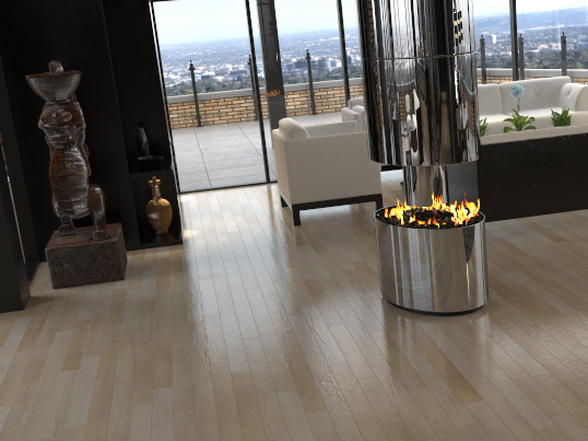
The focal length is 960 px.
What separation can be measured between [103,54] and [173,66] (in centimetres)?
271

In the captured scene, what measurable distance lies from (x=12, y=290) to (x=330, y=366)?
106 inches

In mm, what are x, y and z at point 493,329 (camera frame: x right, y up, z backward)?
(1106, -605, -5261)

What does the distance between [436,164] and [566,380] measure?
4.92ft

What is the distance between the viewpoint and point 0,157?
22.2 ft

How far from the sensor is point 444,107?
17.4 ft

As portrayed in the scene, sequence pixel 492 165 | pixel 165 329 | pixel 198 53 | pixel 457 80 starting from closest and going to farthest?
pixel 457 80, pixel 165 329, pixel 492 165, pixel 198 53

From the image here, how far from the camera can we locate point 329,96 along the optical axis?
35.5 feet

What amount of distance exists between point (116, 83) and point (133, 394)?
3.89 m

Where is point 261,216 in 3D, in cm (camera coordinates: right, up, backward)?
(-29, 4, -910)

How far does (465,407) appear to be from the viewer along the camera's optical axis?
4271 mm

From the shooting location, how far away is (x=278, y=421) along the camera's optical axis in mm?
4369

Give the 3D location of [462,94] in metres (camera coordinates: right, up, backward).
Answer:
(0.93, 0.69, -5.32)

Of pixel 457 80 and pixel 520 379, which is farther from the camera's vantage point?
pixel 457 80

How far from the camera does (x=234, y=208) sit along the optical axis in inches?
379

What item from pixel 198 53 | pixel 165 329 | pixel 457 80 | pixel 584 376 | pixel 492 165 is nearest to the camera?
pixel 584 376

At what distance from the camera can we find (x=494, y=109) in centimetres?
1069

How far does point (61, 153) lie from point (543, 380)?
4.16 metres

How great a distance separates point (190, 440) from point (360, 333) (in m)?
1.48

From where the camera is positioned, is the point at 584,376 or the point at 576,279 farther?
the point at 576,279

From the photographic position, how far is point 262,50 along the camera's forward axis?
34.9 ft

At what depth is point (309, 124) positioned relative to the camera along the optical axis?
1086cm
